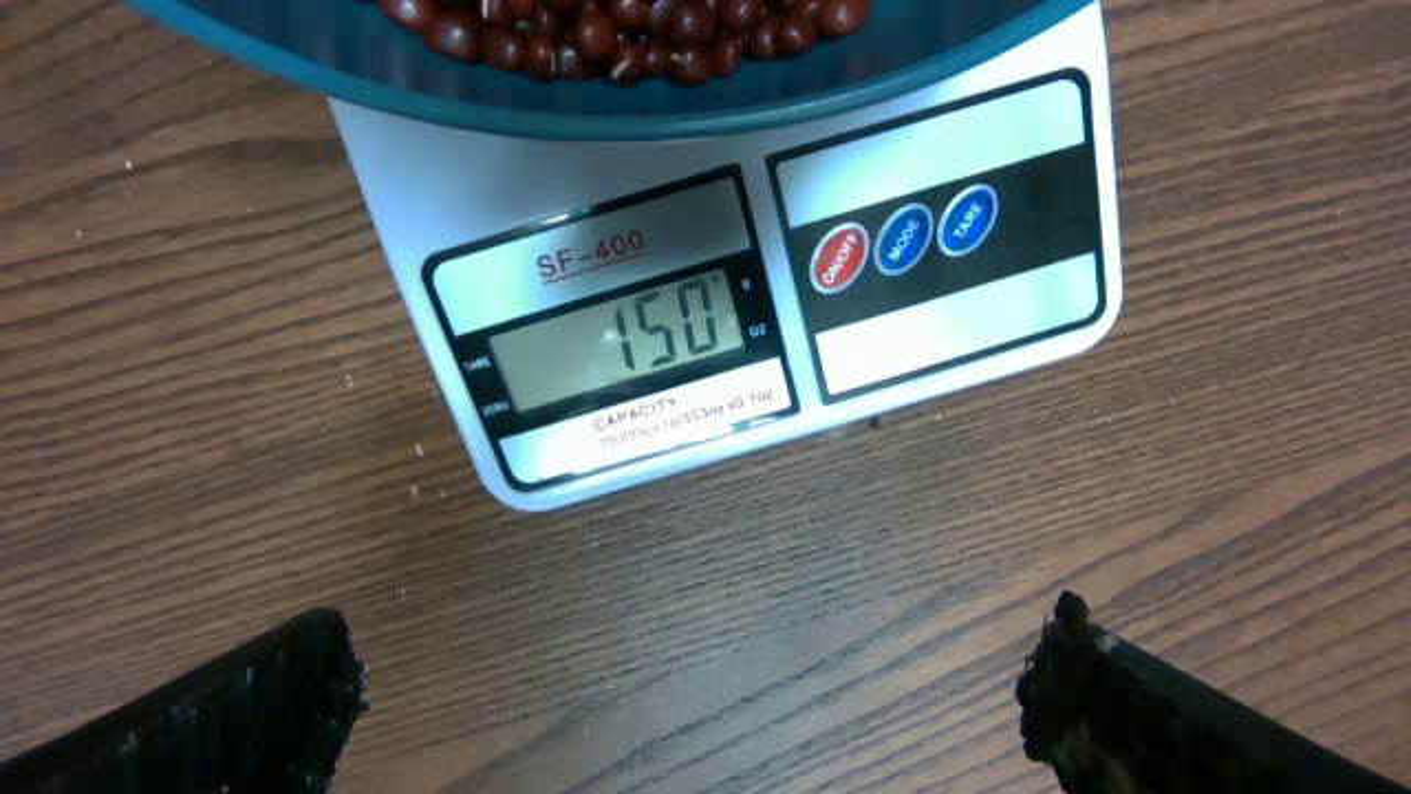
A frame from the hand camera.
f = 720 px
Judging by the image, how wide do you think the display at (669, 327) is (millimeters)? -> 18 millimetres
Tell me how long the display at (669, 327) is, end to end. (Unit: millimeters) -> 52 millimetres
